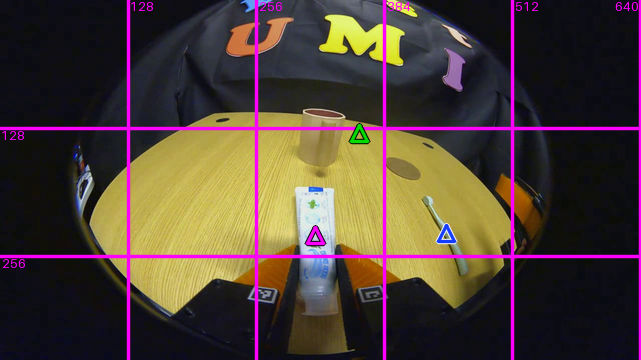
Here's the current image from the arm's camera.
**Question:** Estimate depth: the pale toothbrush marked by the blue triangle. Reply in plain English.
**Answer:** In camera coordinates, the pale toothbrush marked by the blue triangle has a depth of 18.7 cm.

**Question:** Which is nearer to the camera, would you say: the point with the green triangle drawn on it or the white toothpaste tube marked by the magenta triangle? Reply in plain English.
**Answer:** Weighing the point with the green triangle drawn on it against the white toothpaste tube marked by the magenta triangle for camera distance, the nearer is the white toothpaste tube marked by the magenta triangle.

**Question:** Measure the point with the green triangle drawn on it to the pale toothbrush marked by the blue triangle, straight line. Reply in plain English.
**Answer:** The distance separating the point with the green triangle drawn on it and the pale toothbrush marked by the blue triangle is roughly 46.3 cm.

